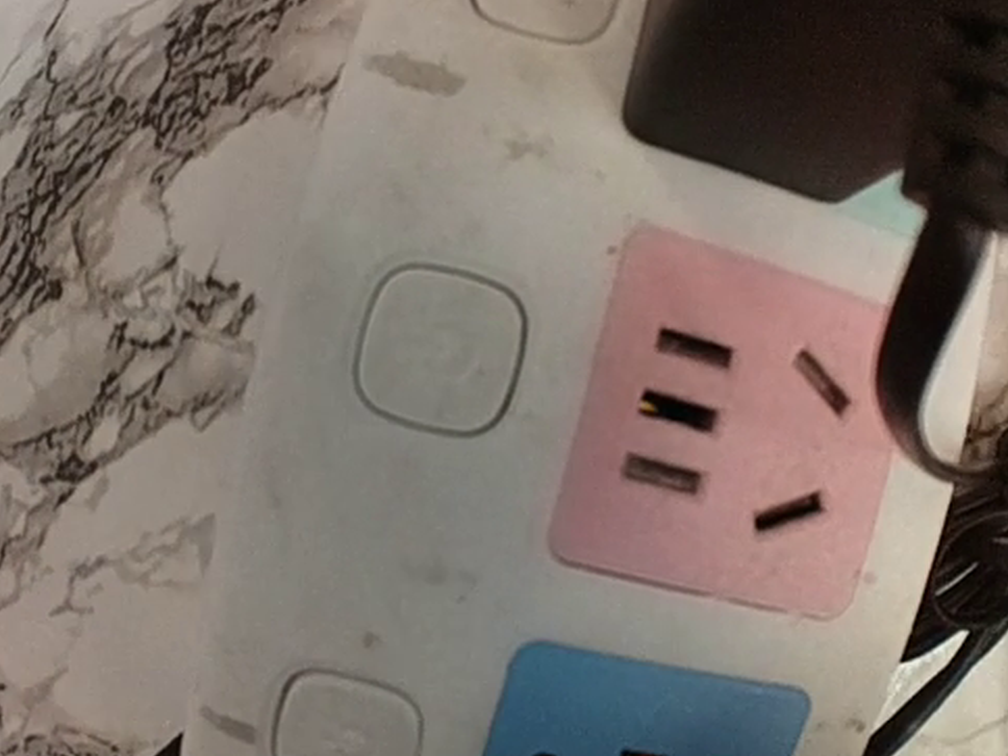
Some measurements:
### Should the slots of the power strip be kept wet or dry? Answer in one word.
Dry

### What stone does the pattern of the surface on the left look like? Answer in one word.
Marble

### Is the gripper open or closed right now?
I can't tell, because no gripper fingers are clearly visible in the photo.

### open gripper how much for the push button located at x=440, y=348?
Roughly 1.6cm.

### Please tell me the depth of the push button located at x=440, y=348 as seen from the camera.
Roughly 6.5cm.

